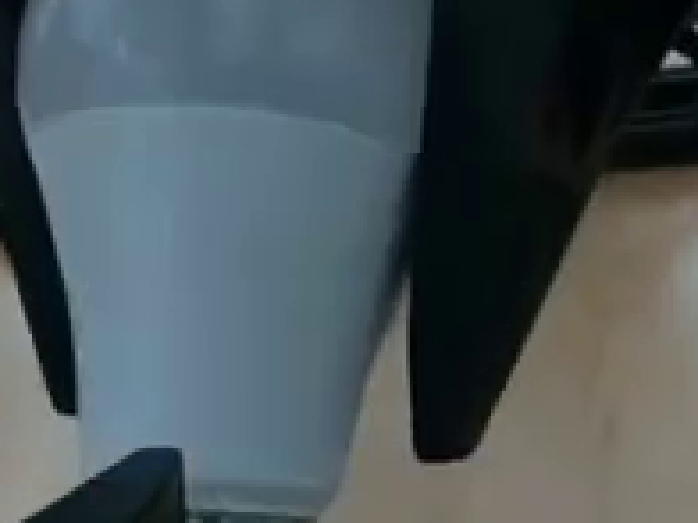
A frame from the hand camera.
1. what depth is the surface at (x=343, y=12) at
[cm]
13.3 cm
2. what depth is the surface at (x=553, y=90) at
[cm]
13.4 cm
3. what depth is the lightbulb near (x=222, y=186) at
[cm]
13.1 cm
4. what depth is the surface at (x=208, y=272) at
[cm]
13.1 cm
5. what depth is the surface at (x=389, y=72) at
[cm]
13.6 cm
